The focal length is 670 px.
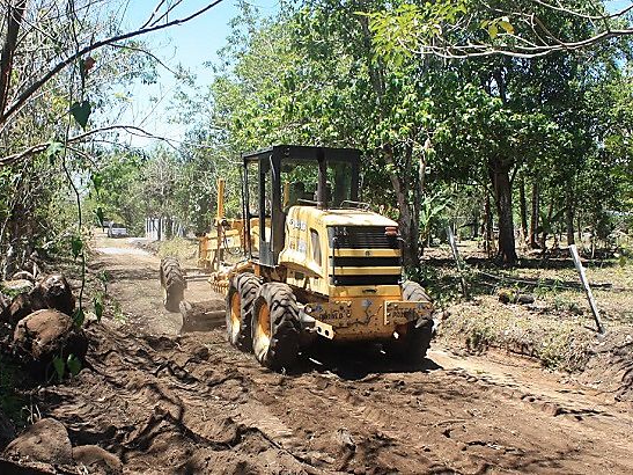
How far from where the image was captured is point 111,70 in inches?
567

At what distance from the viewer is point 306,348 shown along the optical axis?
8770mm

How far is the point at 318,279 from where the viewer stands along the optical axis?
8771 mm

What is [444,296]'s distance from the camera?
1391cm

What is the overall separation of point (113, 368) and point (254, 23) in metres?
28.2

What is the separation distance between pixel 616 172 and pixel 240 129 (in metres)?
10.4

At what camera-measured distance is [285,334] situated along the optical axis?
8.30 meters

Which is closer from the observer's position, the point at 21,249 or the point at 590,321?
the point at 590,321

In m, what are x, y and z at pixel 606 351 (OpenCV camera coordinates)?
(3.88, 1.53, 9.16)

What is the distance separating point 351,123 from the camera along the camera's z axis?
1476cm

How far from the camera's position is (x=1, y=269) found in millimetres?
13603

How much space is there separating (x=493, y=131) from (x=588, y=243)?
90.8 feet

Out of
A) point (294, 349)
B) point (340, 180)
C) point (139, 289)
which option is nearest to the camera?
point (294, 349)

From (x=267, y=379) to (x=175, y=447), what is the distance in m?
2.76

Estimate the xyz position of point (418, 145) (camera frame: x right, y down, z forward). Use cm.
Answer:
(218, -198, 1447)

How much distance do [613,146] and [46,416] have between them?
792 cm

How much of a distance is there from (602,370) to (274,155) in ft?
17.2

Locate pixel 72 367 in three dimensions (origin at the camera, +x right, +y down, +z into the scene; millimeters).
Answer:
(-1956, 1043, 5258)

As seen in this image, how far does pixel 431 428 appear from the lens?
6.66 meters

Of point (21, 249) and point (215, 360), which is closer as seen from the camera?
point (215, 360)

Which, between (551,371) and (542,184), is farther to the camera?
(542,184)

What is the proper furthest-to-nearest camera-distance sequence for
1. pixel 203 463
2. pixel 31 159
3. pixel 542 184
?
1. pixel 542 184
2. pixel 31 159
3. pixel 203 463

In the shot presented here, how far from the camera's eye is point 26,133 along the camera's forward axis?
529 inches
